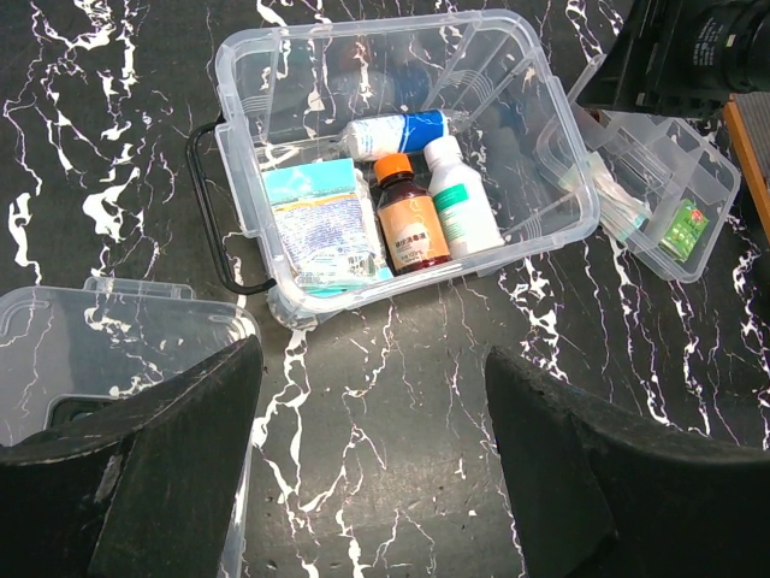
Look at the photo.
Input: Taking the green packet located at (682,230) as zero, is the gripper's sideways error toward the camera's right or left?
Output: left
Input: With the least rotation, the arm should get the green packet located at (682,230) off the edge of the image. Should the camera yaw right or left?
Output: left
Input: If a gradient fades the image to black at its top edge, which of the blue-white roll or the orange-capped brown bottle located at (412,222) would be dimmed more?
Output: the blue-white roll
